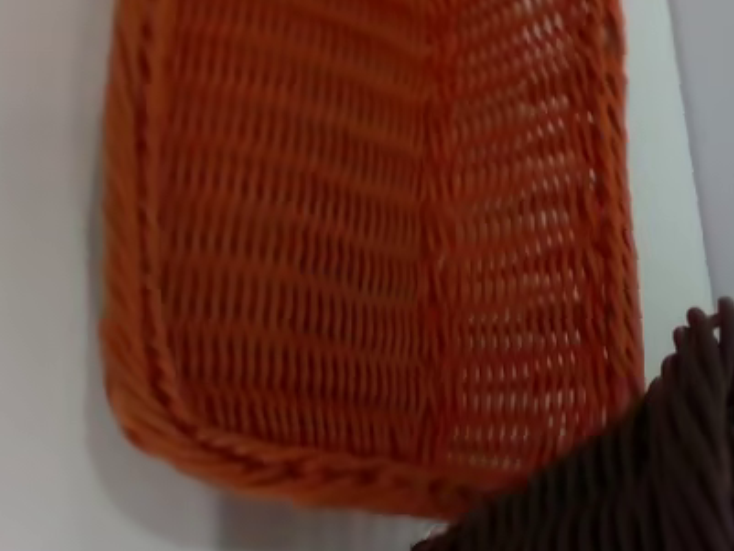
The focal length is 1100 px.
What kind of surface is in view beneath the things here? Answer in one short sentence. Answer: It is a plain, pale surface.
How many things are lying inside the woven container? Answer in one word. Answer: Zero
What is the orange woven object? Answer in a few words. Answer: A basket
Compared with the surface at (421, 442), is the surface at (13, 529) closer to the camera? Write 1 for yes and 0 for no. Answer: 1
